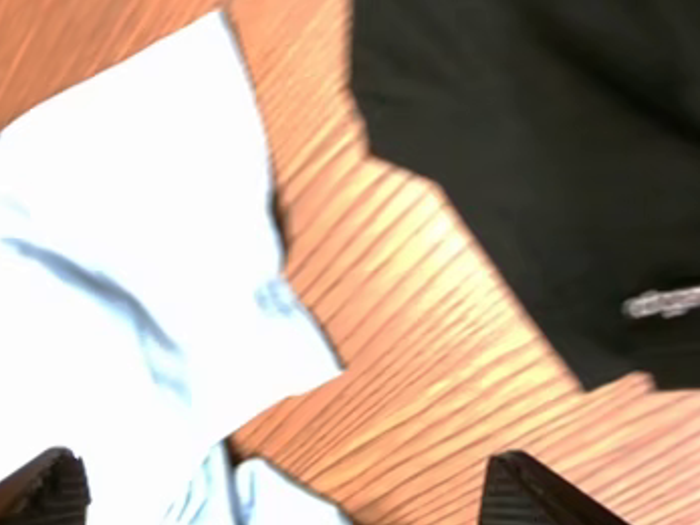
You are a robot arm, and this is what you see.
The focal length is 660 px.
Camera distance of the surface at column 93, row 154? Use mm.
360 millimetres.
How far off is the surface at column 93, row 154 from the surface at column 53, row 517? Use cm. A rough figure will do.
31 centimetres.
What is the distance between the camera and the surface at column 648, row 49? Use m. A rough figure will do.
0.24 metres.
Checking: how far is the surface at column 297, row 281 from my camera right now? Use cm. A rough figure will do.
33 centimetres.
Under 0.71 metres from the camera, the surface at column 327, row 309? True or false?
True.
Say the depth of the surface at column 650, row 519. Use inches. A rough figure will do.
12 inches.
